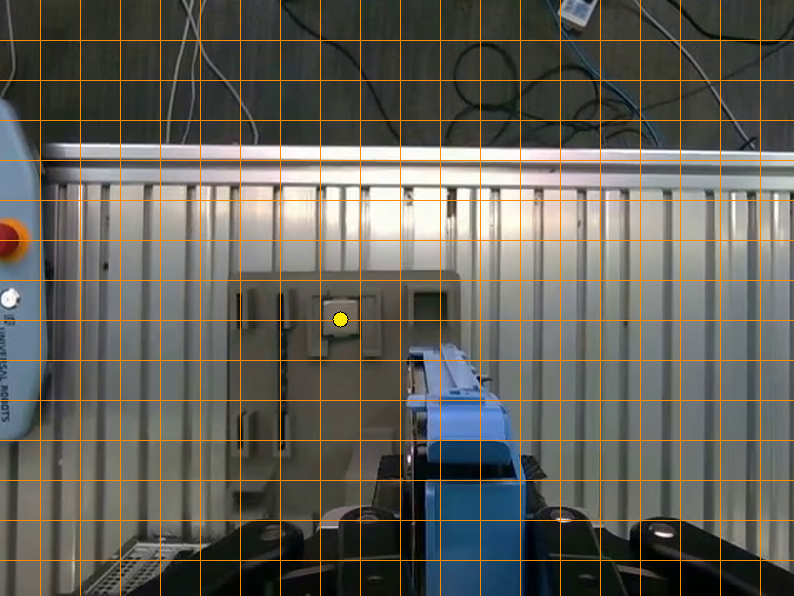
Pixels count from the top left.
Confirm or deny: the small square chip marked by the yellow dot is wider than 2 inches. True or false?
False
